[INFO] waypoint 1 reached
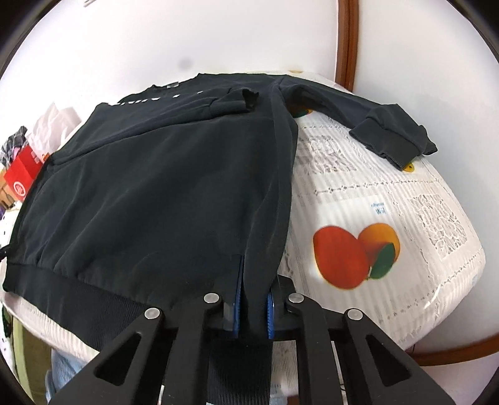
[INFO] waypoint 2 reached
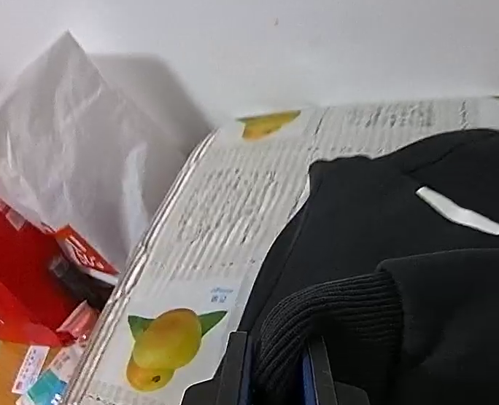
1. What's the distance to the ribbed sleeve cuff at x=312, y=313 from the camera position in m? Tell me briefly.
Estimated at 0.11 metres.
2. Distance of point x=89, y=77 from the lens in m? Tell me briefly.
It's 0.42 metres away.
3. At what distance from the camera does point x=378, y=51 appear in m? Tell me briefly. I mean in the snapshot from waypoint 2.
Its depth is about 0.36 metres.
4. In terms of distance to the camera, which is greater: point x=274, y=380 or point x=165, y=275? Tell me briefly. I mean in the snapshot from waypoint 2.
Point x=165, y=275, I'd say.
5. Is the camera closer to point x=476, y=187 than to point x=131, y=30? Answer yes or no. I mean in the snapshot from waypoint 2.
Yes.
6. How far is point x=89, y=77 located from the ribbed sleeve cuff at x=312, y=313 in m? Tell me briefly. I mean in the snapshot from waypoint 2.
Somewhere around 0.38 metres.
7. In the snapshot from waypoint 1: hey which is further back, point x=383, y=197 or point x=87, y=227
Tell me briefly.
That's point x=383, y=197.
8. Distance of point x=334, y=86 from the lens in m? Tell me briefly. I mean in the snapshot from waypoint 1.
About 0.40 metres from the camera.
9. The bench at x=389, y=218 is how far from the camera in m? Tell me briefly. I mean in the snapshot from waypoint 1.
I'd estimate 0.15 metres.
